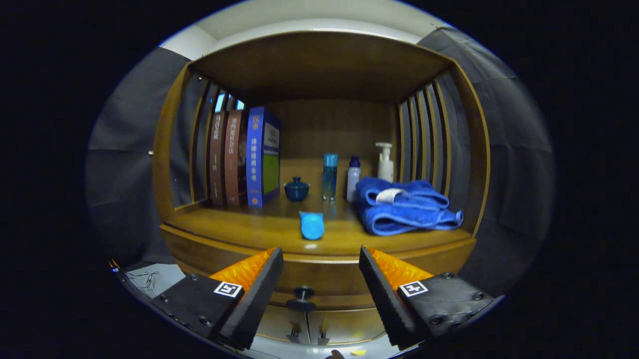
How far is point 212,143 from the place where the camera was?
1.021 feet

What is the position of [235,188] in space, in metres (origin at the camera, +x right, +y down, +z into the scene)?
(-0.208, 0.007, 0.351)

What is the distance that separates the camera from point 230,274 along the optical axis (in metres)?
0.08

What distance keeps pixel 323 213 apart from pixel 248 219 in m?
0.15

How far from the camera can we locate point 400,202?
22.6cm

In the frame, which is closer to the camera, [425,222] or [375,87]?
[425,222]

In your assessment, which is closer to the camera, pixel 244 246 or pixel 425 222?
pixel 244 246

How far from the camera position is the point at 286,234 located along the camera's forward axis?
0.729 ft

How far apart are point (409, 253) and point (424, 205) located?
0.313ft

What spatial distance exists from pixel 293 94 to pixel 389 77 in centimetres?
29.3

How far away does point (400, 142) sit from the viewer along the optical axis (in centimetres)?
46.8

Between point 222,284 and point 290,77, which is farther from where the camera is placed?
point 290,77

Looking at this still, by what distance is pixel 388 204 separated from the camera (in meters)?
0.23

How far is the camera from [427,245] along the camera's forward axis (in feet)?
0.56

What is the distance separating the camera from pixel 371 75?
0.954ft

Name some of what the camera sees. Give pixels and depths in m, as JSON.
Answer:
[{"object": "white pump bottle", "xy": [385, 161], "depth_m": 0.410}, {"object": "folded blue towel", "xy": [407, 212], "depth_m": 0.214}, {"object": "drawer", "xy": [319, 282], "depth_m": 0.156}, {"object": "dark cap", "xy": [355, 161], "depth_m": 0.423}, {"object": "tall teal bottle", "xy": [330, 175], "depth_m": 0.418}, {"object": "little dark blue lidded cup", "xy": [296, 189], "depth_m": 0.401}]

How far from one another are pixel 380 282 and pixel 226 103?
52.9cm

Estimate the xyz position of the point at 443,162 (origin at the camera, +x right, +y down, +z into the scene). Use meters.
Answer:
(0.252, -0.057, 0.271)
